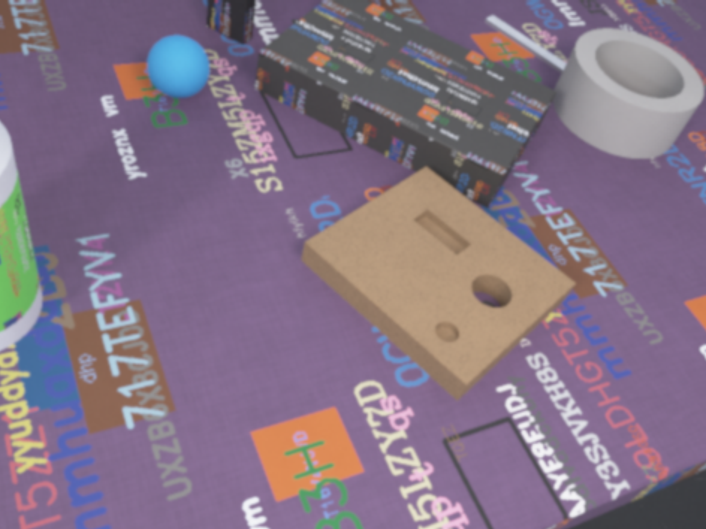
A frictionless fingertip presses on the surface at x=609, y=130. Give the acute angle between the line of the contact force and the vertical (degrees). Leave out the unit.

90

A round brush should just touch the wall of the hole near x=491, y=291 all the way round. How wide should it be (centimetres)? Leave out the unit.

2.6

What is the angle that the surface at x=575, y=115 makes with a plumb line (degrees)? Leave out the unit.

0

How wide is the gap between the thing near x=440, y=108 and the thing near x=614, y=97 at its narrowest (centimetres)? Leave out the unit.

2.3

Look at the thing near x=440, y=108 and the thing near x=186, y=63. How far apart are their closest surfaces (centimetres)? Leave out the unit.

3.5

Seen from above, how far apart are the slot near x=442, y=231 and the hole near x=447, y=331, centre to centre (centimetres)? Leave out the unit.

7.9

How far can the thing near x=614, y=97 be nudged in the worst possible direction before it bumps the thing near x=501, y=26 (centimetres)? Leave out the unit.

0.7

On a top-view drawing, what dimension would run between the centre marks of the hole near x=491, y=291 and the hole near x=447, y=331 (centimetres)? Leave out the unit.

4.7

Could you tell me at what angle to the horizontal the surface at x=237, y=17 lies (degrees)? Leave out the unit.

89

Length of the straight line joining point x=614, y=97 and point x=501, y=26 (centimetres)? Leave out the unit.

16.2

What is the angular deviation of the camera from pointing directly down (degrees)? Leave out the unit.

41

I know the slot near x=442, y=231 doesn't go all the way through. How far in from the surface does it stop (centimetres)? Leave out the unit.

0.7

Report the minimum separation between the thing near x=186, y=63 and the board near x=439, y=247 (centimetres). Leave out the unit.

14.9

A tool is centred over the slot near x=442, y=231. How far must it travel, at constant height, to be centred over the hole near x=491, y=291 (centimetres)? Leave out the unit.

5.3

